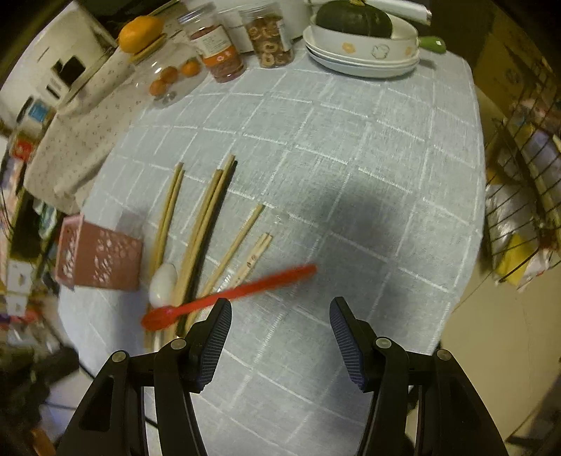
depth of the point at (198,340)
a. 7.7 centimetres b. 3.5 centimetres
a

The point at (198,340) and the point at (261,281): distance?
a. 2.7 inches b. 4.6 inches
b

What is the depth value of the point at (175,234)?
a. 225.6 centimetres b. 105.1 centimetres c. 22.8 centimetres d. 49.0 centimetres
c

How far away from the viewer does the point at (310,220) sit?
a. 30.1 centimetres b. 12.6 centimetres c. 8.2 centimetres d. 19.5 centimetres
d

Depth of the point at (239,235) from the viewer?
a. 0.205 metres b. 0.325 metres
a

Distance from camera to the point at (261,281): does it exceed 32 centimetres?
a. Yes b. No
b

